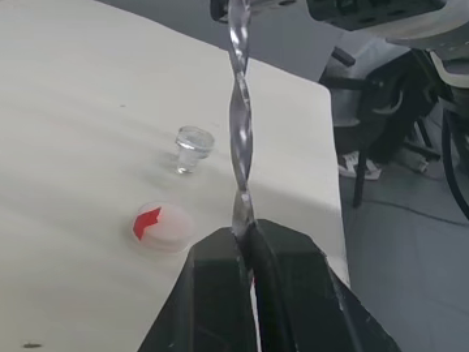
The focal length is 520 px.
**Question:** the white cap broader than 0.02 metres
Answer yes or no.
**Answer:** Yes

